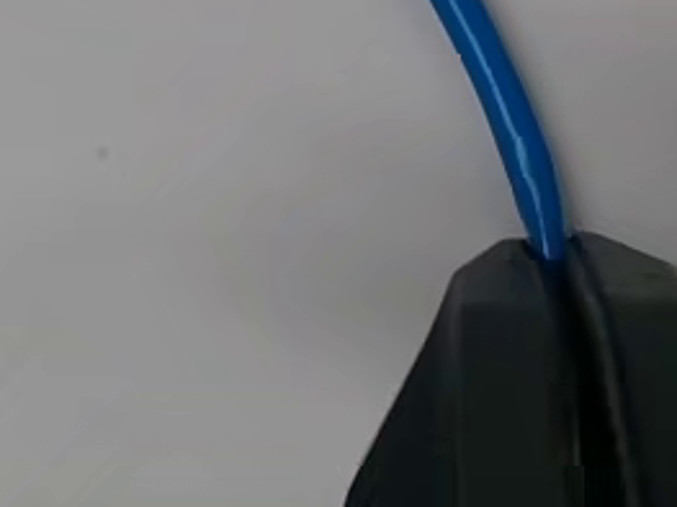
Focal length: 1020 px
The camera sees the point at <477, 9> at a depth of 9.3 cm.
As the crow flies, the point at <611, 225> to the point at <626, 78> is 1.4 cm.
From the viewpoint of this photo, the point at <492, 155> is 10.0 cm away.
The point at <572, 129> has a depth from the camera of 9.4 cm.
